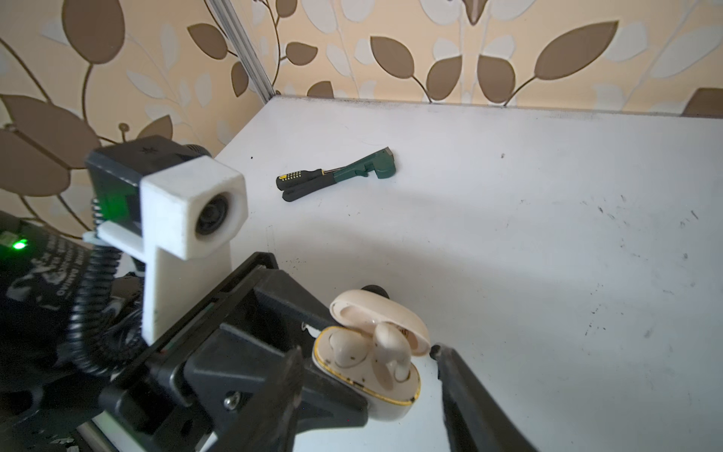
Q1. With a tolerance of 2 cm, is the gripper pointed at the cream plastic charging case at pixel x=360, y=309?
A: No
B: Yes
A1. B

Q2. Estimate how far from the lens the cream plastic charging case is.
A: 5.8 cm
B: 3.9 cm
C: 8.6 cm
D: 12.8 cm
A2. D

